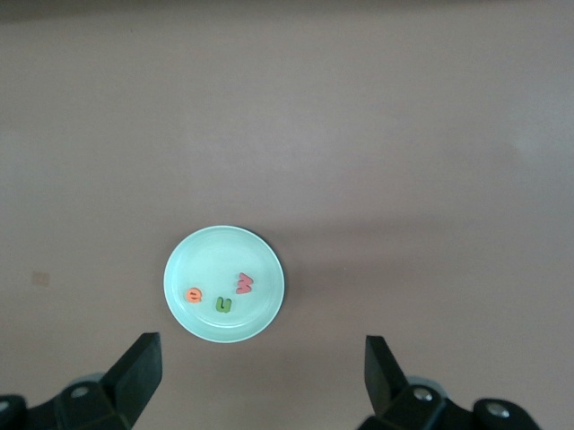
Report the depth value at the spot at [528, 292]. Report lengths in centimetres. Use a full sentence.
From the lens, the spot at [528, 292] is about 59 cm away.
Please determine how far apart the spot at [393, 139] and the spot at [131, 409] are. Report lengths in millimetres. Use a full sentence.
The distance of the spot at [393, 139] from the spot at [131, 409] is about 540 mm.
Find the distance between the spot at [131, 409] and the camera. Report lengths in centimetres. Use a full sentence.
The z-distance from the camera to the spot at [131, 409] is 12 cm.
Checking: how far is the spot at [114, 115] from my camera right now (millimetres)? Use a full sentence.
From where the picture was taken, the spot at [114, 115] is about 570 mm away.
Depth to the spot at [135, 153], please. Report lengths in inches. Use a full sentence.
Along the camera's viewing axis, the spot at [135, 153] is 23 in out.
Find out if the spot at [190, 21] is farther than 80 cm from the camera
no
